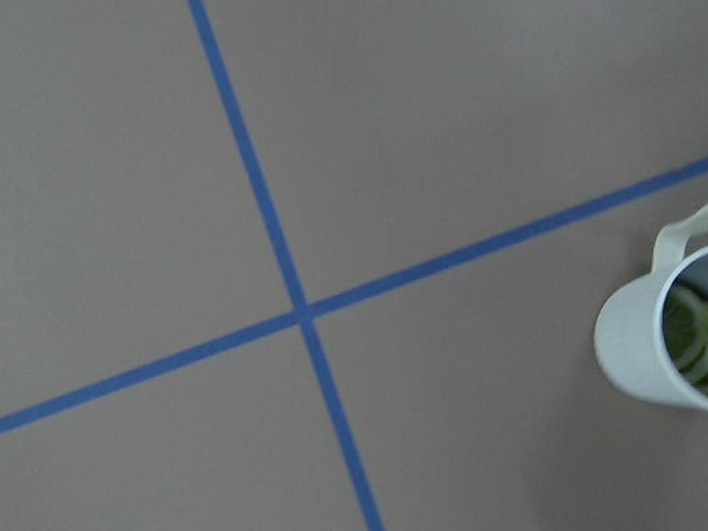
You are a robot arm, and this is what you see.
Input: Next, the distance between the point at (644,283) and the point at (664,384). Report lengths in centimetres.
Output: 6.3 cm
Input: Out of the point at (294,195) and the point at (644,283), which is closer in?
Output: the point at (644,283)
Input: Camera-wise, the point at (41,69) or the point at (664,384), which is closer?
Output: the point at (664,384)
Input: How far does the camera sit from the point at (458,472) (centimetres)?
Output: 40.5 cm
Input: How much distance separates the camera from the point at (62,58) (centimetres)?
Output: 45.7 cm
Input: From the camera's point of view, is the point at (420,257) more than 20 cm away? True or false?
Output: true
